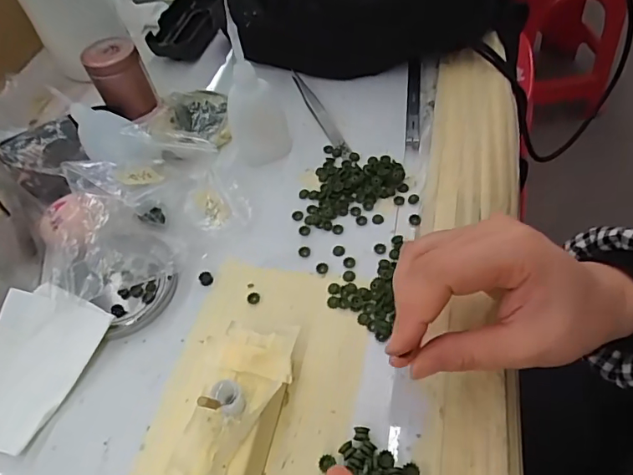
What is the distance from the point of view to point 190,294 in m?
0.324

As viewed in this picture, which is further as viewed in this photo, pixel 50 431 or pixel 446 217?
pixel 446 217

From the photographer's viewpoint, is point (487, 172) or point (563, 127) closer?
point (487, 172)

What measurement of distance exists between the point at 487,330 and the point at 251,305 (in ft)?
0.500

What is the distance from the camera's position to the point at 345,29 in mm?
411

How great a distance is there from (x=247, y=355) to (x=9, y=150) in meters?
0.255

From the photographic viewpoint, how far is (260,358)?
255 mm

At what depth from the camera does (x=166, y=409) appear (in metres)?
0.281

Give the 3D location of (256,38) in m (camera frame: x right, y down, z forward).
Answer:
(-0.054, -0.179, 0.434)

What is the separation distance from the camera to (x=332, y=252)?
0.330 m

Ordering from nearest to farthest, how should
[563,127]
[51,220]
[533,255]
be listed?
[533,255] → [51,220] → [563,127]

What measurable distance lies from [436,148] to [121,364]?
27.1cm

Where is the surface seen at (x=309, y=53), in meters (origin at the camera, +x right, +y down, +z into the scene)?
(-0.006, -0.165, 0.430)

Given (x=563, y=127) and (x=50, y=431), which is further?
(x=563, y=127)

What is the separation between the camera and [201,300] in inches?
12.60

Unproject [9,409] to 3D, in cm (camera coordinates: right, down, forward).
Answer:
(-17.6, 9.9, 28.4)

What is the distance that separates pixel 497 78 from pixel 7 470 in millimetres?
454

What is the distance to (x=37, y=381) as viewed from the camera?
11.48 inches

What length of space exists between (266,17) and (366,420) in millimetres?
334

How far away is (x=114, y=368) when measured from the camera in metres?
0.300

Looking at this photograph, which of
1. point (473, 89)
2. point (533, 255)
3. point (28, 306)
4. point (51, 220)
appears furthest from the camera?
point (473, 89)

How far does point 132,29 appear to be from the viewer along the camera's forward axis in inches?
21.56

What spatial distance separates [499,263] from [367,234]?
132 millimetres
